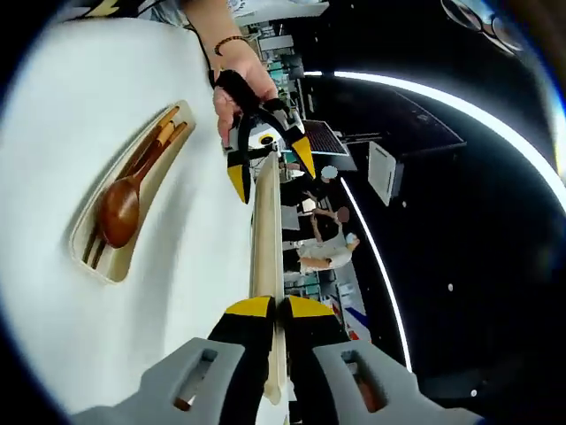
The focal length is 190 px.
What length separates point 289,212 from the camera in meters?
2.642

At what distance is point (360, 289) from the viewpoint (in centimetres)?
481.4

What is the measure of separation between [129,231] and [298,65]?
4.340 metres

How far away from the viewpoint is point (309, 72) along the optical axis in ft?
14.698

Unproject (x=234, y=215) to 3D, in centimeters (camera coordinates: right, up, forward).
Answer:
(-10.9, -0.8, 44.0)

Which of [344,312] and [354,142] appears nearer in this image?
[354,142]

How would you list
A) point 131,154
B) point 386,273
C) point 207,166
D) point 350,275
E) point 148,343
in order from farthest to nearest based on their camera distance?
point 350,275
point 386,273
point 207,166
point 131,154
point 148,343

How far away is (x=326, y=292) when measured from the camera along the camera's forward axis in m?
3.679

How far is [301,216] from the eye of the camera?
264.8 centimetres

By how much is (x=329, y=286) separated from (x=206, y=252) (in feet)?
12.834

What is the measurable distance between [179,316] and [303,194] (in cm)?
253.2

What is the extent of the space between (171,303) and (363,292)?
5.626 metres

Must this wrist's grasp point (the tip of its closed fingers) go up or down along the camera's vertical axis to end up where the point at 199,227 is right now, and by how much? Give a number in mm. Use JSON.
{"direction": "up", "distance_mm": 33}

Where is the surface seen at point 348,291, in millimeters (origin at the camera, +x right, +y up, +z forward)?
(1995, -2302, 4809)

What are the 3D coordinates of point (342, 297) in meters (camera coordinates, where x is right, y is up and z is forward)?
(1.779, -2.432, 4.701)

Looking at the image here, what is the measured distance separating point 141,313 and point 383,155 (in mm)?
3475

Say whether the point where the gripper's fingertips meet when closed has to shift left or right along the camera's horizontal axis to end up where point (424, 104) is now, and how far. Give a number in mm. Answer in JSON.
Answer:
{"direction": "right", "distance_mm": 2204}

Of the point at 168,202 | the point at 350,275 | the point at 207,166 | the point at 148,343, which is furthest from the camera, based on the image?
the point at 350,275

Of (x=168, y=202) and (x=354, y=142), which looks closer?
(x=168, y=202)

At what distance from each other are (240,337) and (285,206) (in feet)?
8.708

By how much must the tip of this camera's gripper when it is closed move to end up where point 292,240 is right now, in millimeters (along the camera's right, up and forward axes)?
(154, -325, 2384)

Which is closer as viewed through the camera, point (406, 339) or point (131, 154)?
point (131, 154)

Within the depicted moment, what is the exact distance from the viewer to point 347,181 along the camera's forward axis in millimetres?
5082

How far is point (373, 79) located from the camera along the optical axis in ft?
7.221

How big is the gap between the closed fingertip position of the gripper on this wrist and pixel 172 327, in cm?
14.8

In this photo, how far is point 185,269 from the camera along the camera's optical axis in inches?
8.14

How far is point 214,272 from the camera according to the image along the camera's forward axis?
285 millimetres
